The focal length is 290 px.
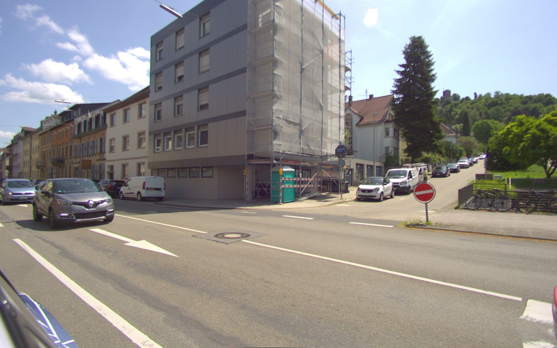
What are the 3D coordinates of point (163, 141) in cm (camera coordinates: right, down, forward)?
(-976, -272, 2557)

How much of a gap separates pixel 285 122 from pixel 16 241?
16433 mm

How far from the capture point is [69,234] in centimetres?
803

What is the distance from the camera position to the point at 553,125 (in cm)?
2402

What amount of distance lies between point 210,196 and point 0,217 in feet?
37.7

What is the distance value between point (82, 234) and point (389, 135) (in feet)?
149

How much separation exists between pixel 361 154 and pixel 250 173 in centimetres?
3316

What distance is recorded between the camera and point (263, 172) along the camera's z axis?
21494 mm

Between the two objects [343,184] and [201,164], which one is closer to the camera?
[201,164]

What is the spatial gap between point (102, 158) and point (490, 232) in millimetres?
39693

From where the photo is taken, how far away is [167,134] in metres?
25.3

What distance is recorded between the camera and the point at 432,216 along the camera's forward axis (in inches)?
452

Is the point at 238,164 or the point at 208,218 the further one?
the point at 238,164

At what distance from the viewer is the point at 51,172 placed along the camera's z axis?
49.8 m

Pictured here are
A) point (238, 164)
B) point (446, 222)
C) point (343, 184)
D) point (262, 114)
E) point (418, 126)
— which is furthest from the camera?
point (418, 126)

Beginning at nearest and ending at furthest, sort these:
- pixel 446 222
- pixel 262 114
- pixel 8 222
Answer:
1. pixel 446 222
2. pixel 8 222
3. pixel 262 114

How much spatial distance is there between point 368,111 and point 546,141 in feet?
91.0

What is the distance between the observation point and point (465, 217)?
1044 cm

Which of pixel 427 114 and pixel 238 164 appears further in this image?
pixel 427 114

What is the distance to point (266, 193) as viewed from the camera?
67.9 ft

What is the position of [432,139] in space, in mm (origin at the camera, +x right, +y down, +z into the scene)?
(24069, -4961, 44030)

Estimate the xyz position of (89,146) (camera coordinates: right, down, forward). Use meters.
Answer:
(-25.55, -3.64, 40.13)

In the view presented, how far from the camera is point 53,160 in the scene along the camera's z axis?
4892cm
